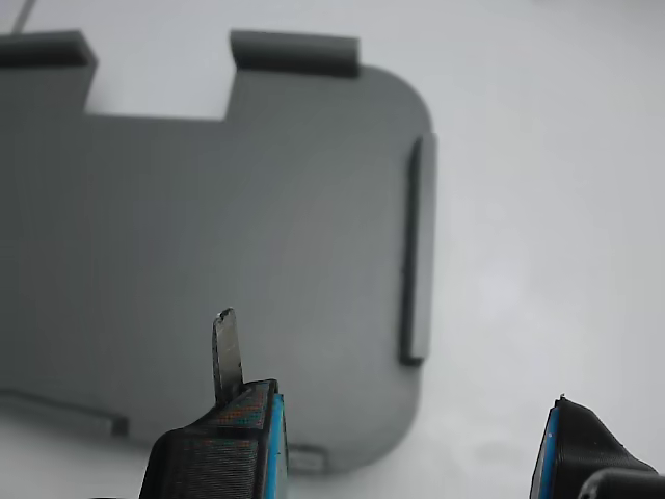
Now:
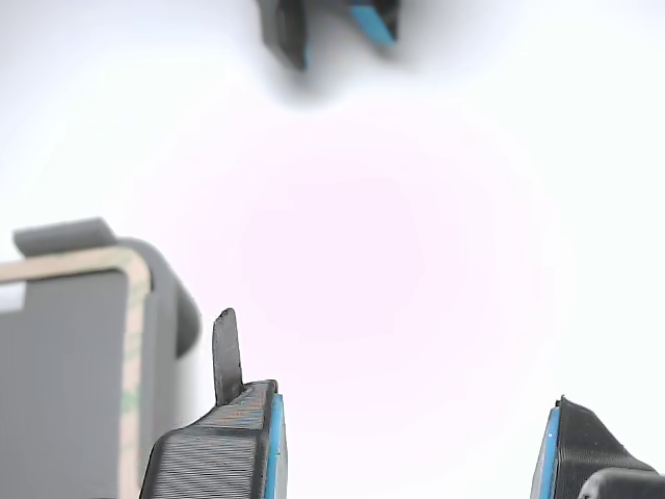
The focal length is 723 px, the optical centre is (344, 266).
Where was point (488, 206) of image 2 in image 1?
out of view
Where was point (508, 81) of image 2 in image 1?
out of view
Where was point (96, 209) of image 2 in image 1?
[296, 25]
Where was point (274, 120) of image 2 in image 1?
out of view
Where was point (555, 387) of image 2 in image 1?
out of view
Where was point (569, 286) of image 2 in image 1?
out of view
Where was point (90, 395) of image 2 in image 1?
[319, 243]
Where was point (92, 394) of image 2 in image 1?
[322, 242]
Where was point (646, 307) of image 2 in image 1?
out of view
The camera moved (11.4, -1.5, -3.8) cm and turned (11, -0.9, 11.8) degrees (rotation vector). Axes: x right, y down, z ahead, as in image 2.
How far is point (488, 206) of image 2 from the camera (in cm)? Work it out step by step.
Match in image 1: out of view, so can't triangulate
Depth ≈ 38.6 cm
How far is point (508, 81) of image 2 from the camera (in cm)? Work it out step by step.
Match in image 1: out of view, so can't triangulate
Depth ≈ 42.3 cm
